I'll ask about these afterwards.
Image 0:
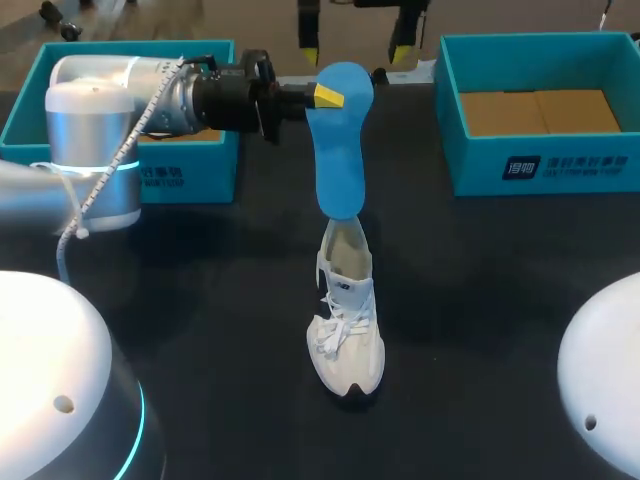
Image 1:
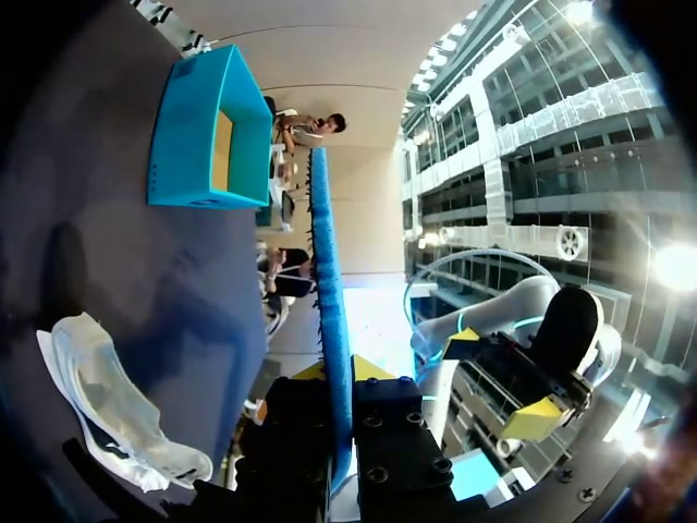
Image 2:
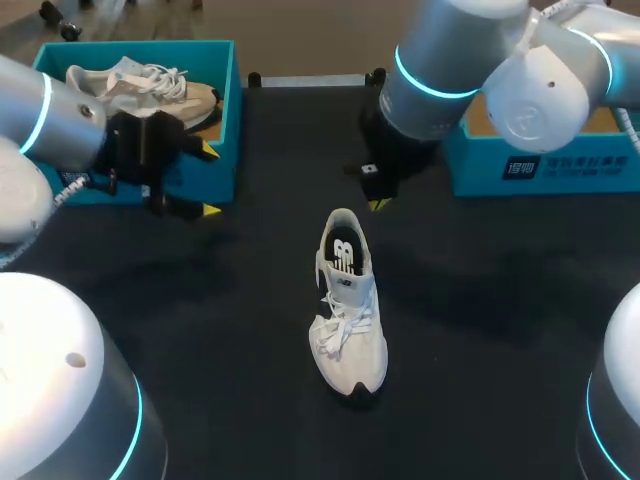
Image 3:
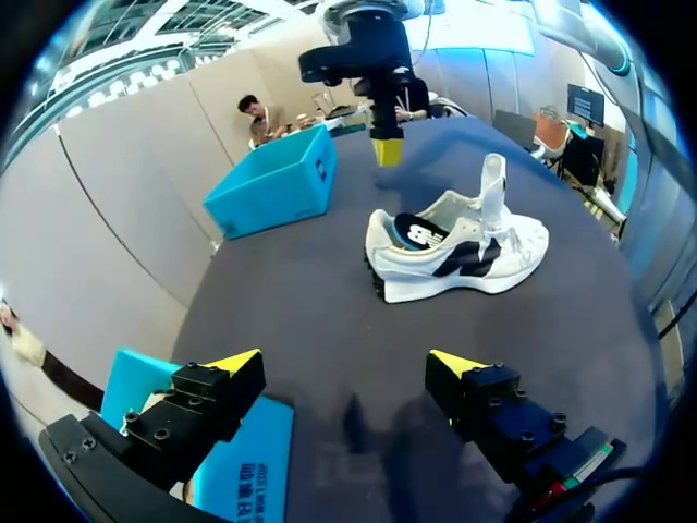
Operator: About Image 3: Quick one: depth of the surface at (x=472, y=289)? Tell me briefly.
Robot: 29 centimeters or so.
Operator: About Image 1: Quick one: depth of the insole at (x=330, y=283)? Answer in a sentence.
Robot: I'd estimate 8 centimeters.
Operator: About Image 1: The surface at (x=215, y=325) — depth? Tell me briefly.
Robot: 54 centimeters.
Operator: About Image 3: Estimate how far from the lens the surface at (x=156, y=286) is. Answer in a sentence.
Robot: That's 112 centimeters.
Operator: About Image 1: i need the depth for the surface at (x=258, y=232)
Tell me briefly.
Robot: Estimated at 217 centimeters.
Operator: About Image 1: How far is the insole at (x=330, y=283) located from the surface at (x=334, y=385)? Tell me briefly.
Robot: Roughly 3 centimeters in a straight line.
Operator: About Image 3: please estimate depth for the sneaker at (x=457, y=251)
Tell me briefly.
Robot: Roughly 25 centimeters from the viewpoint.
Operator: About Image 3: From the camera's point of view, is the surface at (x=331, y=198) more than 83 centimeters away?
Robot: no
